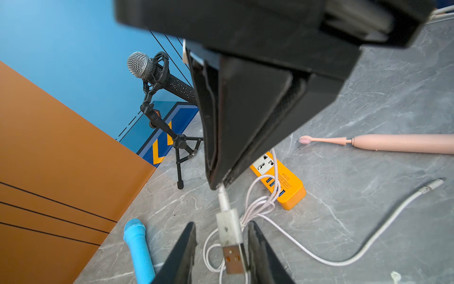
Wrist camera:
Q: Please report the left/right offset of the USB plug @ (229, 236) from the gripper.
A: 0.4 cm to the right
